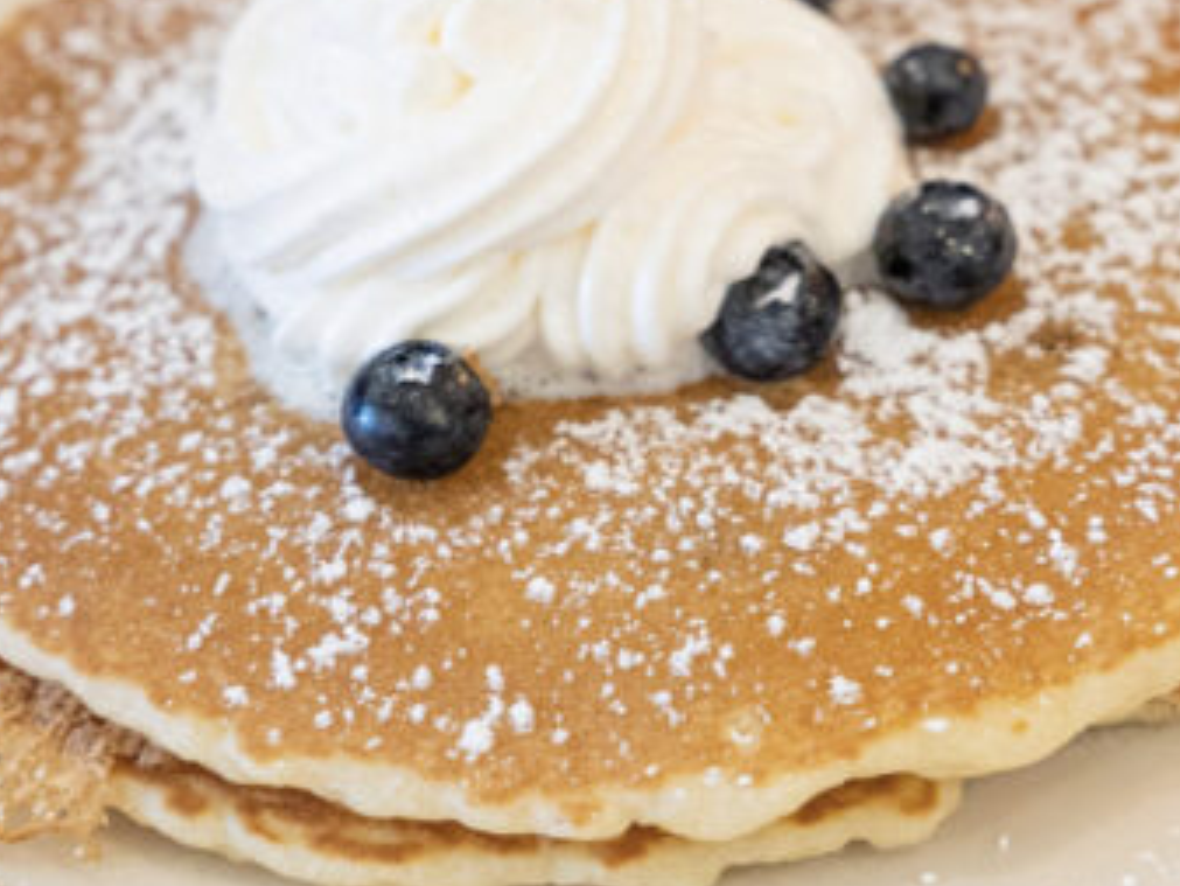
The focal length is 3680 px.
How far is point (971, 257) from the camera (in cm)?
35.1
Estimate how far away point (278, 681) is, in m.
0.331
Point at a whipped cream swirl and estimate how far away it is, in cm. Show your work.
Pixel: (526, 145)
Opposite edges: (197, 166), (891, 117)
Apparent span = sqrt((891 - 197)^2 + (166 - 117)^2) = 696 px
Physical span: about 6.7 cm
Distance = focal length * physical span / apparent span = 3680 * 6.7 / 696 = 35.4 cm
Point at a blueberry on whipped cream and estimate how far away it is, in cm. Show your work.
Pixel: (414, 411)
Opposite edges: (341, 411), (491, 407)
Apparent span = sqrt((491 - 341)^2 + (411 - 407)^2) = 150 px
Physical span: about 1.4 cm
Distance = focal length * physical span / apparent span = 3680 * 1.4 / 150 = 34.3 cm
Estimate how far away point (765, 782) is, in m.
0.319
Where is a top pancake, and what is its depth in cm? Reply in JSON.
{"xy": [709, 506], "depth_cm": 34.0}
